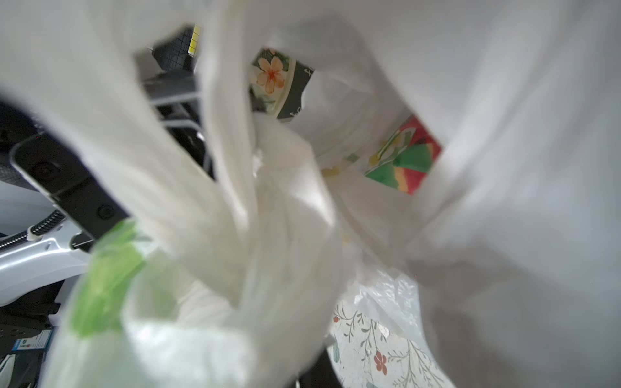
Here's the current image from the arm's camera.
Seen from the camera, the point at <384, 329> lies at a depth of 24.2 centimetres.
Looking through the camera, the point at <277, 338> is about 6.3 centimetres away.
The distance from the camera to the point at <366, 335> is 26.0 centimetres.
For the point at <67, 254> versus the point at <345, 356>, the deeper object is the point at <345, 356>.
